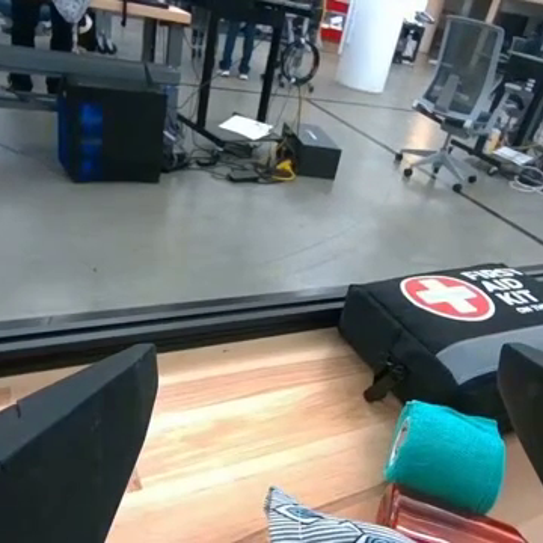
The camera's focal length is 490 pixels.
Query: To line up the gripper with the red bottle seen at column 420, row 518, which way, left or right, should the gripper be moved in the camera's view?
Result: right
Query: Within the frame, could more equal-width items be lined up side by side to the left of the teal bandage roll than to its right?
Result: yes
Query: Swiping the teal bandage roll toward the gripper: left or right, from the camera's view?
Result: left
